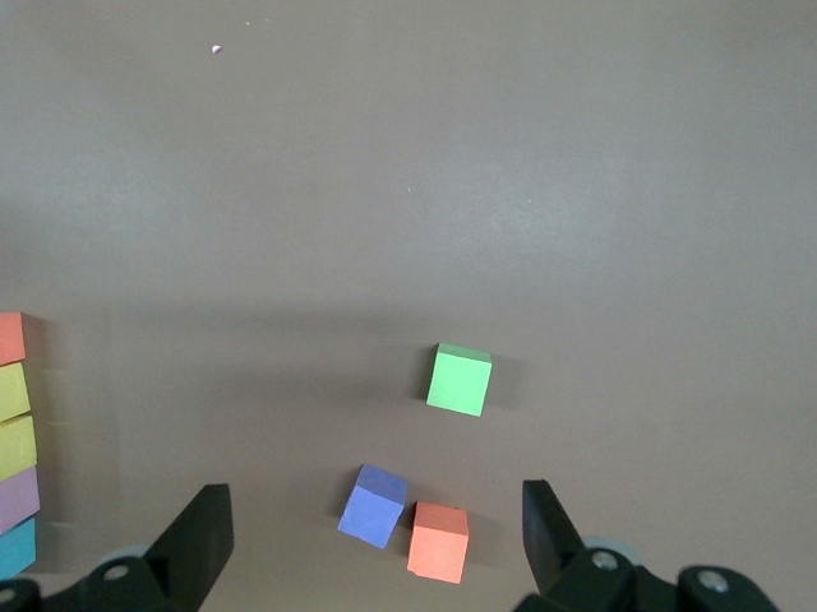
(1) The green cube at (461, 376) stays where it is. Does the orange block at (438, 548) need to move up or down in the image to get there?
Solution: up
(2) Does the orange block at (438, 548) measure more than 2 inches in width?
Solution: yep
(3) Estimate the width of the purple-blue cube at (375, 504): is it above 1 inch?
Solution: yep
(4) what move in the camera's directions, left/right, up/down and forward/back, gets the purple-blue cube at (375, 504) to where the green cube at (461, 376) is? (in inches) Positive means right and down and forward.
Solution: +3.7, -5.7, -0.8
